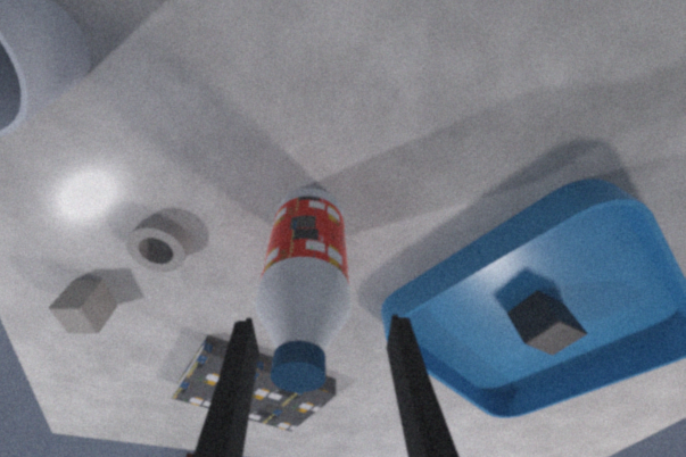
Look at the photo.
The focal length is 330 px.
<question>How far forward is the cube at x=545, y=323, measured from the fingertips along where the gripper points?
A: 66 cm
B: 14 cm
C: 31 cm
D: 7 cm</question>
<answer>B</answer>
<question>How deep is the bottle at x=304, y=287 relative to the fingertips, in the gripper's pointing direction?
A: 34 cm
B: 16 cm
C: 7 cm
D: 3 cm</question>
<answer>C</answer>
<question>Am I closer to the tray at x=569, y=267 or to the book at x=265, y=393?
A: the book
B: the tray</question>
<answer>B</answer>
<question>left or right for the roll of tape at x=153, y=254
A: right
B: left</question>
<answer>B</answer>
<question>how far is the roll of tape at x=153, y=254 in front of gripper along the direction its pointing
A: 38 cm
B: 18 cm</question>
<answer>B</answer>
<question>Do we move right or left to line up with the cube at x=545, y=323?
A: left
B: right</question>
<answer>B</answer>
